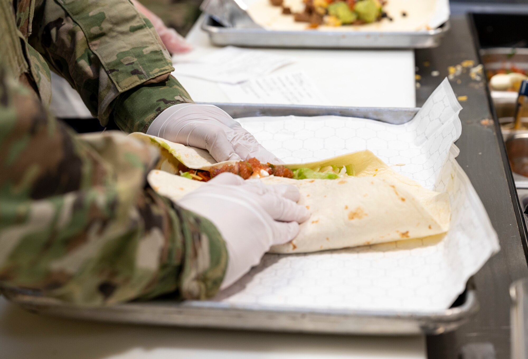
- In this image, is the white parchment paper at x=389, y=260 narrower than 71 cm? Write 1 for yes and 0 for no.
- 1
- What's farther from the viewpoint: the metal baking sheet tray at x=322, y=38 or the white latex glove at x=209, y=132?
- the metal baking sheet tray
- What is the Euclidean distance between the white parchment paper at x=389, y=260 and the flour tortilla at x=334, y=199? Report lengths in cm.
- 9.2 cm
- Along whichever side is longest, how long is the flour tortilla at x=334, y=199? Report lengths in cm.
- 33.4 cm
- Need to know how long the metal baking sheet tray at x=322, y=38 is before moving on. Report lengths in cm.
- 44.3 cm
